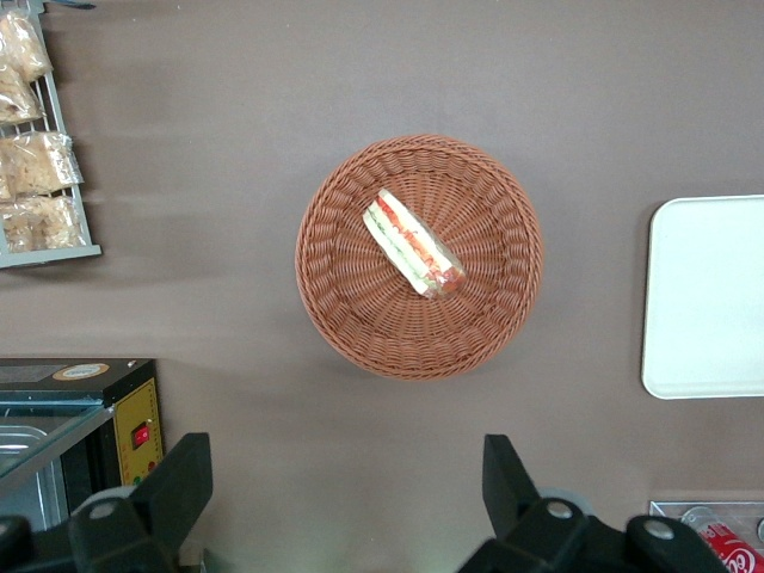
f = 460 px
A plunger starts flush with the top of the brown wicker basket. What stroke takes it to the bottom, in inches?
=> approx. 1.9 inches
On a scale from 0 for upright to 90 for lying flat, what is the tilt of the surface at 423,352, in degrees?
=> approx. 41°
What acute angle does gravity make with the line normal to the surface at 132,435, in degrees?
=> approx. 89°
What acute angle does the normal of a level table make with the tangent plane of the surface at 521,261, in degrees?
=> approx. 29°
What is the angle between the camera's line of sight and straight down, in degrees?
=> approx. 10°
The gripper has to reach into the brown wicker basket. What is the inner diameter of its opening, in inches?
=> approx. 10.8 inches
